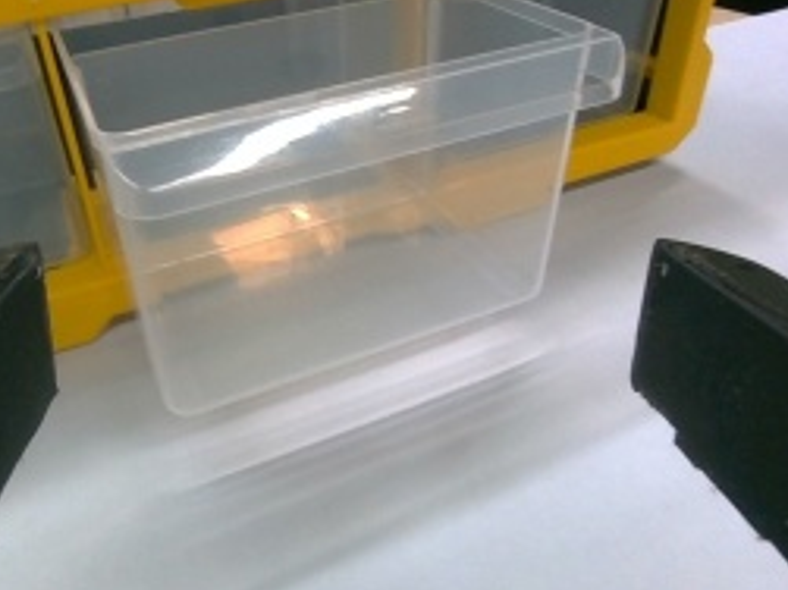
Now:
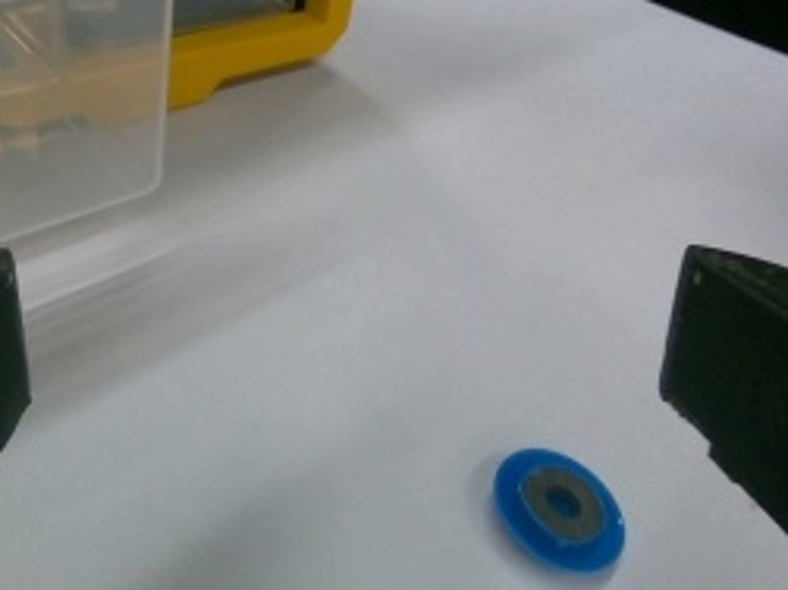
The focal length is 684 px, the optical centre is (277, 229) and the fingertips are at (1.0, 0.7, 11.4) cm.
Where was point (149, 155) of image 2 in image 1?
[524, 262]
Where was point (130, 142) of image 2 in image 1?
[498, 249]
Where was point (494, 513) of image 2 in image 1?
out of view
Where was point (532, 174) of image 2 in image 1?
out of view
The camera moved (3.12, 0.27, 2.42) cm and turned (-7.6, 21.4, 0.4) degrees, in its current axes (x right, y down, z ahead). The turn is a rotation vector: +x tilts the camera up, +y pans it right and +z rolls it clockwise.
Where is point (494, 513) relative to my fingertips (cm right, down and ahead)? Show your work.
In image 1: out of view, so can't triangulate
Depth ≈ 15.6 cm
Right of the camera = (x - centre x) × depth / focal length = (494 - 277) × 15.6 / 684 = 4.9 cm
Down from the camera = (y - centre y) × depth / focal length = (513 - 229) × 15.6 / 684 = 6.5 cm
From the fingertips = (right, down, depth) - fingertips = (4.9, 6.5, 15.6) - (1.0, 0.7, 11.4) = (3.9, 5.8, 4.2) cm
If I closed now, would that point be between the fingertips? no
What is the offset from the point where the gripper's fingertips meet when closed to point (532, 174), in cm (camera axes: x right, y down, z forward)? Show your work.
In image 1: out of view, so can't triangulate
Depth ≈ 27.3 cm
Right of the camera = (x - centre x) × depth / focal length = (532 - 277) × 27.3 / 684 = 10.2 cm
Down from the camera = (y - centre y) × depth / focal length = (174 - 229) × 27.3 / 684 = -2.2 cm
From the fingertips = (right, down, depth) - fingertips = (10.2, -2.2, 27.3) - (1.0, 0.7, 11.4) = (9.2, -2.9, 15.9) cm
If I closed now, would that point be between the fingertips? no
